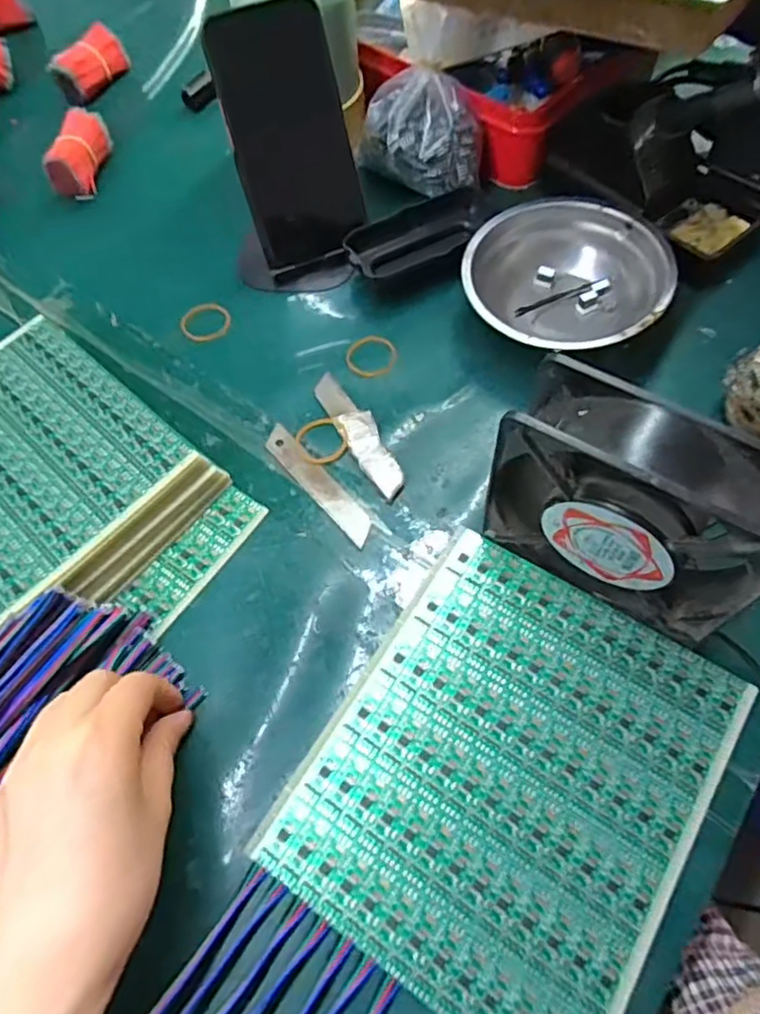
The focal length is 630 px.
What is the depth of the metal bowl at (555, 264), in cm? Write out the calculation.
Endpoints: (460, 275), (678, 275)
Real size ≈ 14.2 cm
Size in the image = 678 - 460 = 218 px
Depth = focal length · real size / size in the image = 630 · 14.2 / 218 = 41.0 cm
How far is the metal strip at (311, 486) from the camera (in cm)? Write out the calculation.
Endpoints: (271, 433), (368, 537)
Real size ≈ 8.5 cm
Size in the image = √((368 - 271)² + (537 - 433)²) = 142 px
Depth = focal length · real size / size in the image = 630 · 8.5 / 142 = 37.7 cm
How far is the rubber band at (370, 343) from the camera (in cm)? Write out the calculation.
Endpoints: (344, 357), (397, 357)
Real size ≈ 3.5 cm
Size in the image = 397 - 344 = 53 px
Depth = focal length · real size / size in the image = 630 · 3.5 / 53 = 41.6 cm
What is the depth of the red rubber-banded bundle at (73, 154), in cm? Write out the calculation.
Endpoints: (94, 112), (62, 196)
Real size ≈ 7.4 cm
Size in the image = √((94 - 62)² + (196 - 112)²) = 90 px
Depth = focal length · real size / size in the image = 630 · 7.4 / 90 = 51.8 cm
